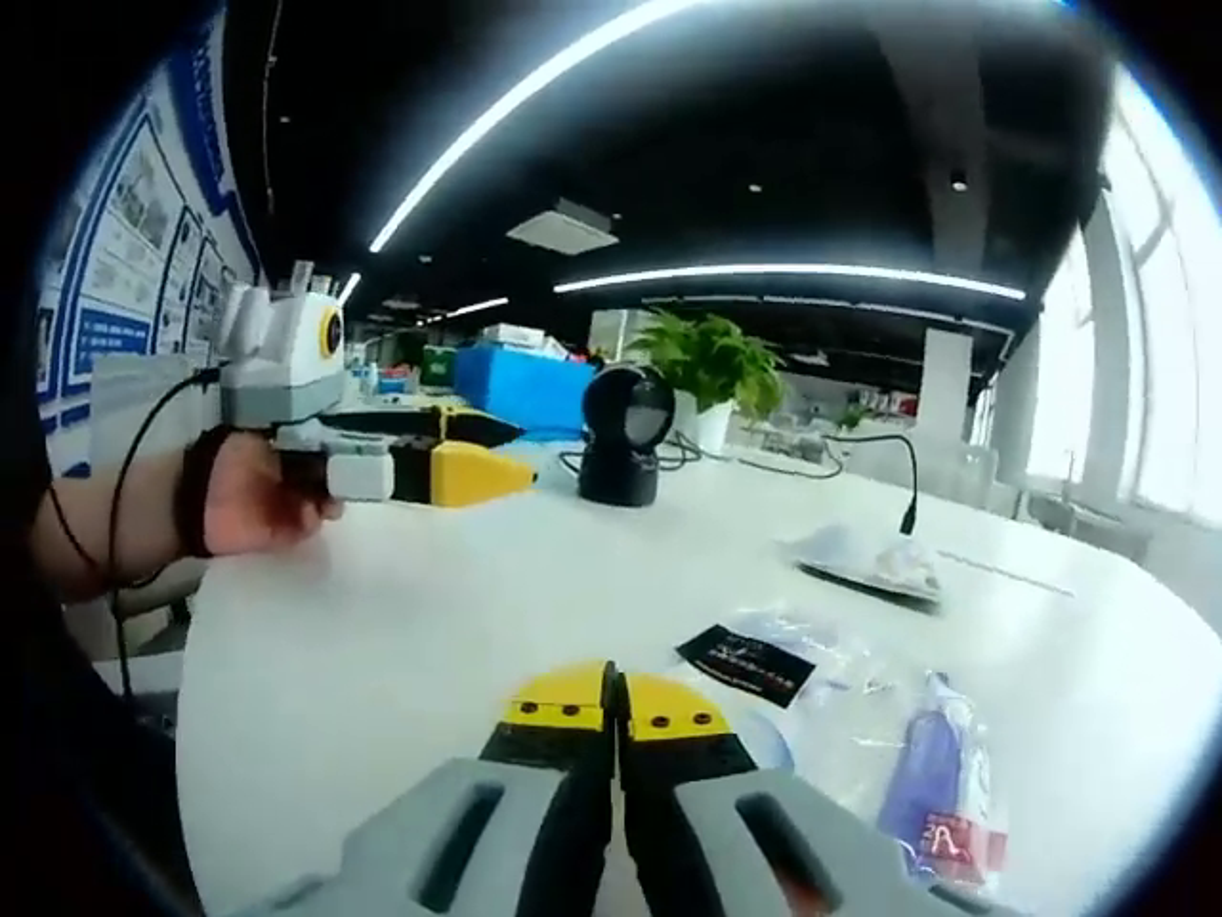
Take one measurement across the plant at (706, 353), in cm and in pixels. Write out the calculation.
Physical size ≈ 33.7 cm
Endpoints: (660, 311), (770, 412)
Size in pixels = √((770 − 660)² + (412 − 311)²) = 149 px
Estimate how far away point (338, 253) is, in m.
4.03
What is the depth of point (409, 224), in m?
3.57
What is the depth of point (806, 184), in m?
2.31
